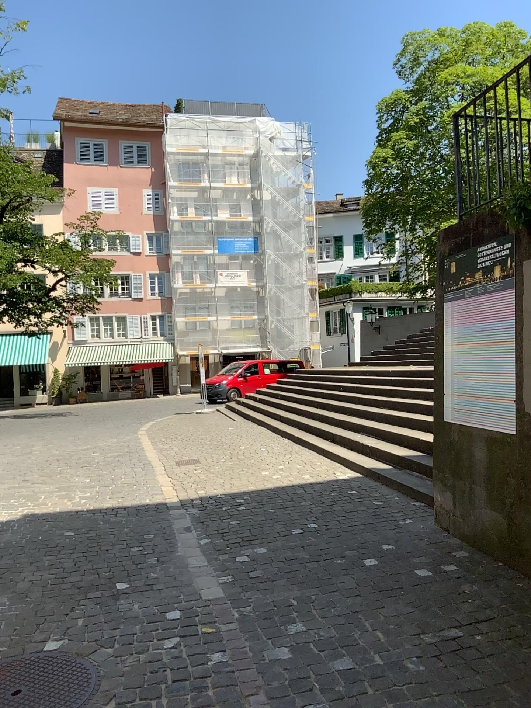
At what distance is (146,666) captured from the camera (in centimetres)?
280

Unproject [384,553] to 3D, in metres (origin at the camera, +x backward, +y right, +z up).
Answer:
(-4.15, 0.83, -1.42)

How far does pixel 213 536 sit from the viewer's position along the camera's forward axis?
4785 millimetres

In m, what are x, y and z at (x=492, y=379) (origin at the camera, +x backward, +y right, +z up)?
(-4.00, 1.53, -0.18)

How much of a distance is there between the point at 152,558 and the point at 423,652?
2.21 meters

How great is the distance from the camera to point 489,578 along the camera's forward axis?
3.58 meters

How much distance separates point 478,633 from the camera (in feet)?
9.63

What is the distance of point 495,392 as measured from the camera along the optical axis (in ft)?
13.0

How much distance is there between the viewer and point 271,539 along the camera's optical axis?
4625mm

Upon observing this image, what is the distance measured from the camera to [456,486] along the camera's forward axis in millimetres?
4465

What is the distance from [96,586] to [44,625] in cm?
57

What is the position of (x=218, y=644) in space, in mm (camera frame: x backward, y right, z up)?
(-2990, -244, -1482)

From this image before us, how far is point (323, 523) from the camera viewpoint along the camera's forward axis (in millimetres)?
4973

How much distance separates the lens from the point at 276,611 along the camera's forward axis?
3336mm
